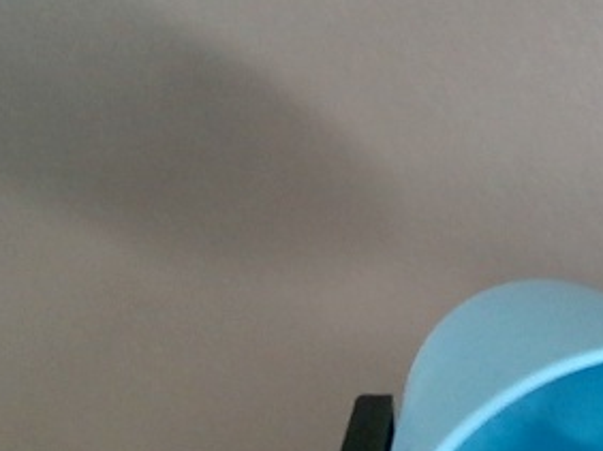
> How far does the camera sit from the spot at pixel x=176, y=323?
The depth is 32.3 centimeters.
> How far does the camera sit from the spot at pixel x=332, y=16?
The depth is 28.8 centimeters.
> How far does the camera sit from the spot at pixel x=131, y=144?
The depth is 30.5 centimeters.
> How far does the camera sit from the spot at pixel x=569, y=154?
The depth is 29.7 centimeters.
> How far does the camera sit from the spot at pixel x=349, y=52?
The depth is 29.1 centimeters.
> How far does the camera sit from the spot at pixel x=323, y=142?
The depth is 30.1 centimeters.
